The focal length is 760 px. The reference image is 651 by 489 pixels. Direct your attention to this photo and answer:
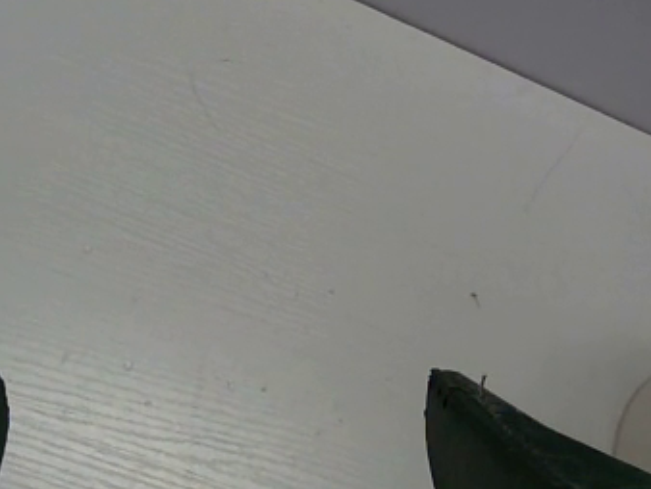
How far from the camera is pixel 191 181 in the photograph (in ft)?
1.31

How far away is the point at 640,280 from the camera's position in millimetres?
498

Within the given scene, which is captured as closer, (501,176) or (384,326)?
(384,326)

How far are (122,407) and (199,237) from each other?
97 mm

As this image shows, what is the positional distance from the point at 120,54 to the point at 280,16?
4.11 inches

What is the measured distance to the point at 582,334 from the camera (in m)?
0.46

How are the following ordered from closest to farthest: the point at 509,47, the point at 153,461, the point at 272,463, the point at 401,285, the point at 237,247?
the point at 153,461 → the point at 272,463 → the point at 237,247 → the point at 401,285 → the point at 509,47

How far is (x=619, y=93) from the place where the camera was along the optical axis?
1.717ft

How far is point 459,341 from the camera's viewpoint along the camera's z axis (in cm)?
42.7

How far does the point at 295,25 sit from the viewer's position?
1.530ft

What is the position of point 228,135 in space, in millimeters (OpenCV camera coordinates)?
(-54, -59, 419)

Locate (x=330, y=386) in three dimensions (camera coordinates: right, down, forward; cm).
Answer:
(0.2, 7.3, 38.7)

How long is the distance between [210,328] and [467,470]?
0.863ft

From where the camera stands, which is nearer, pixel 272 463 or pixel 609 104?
pixel 272 463

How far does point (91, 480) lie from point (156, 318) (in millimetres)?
83

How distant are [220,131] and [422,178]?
0.12 m

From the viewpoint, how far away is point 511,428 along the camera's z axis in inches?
4.38

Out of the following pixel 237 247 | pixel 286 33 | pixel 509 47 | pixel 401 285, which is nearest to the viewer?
pixel 237 247

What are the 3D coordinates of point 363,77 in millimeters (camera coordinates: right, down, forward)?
(21, -100, 472)

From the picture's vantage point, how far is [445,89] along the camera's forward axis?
0.49m

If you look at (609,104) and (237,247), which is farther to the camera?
(609,104)

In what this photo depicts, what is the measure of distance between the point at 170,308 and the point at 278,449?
0.09 metres

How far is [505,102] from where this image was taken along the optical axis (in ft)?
1.67
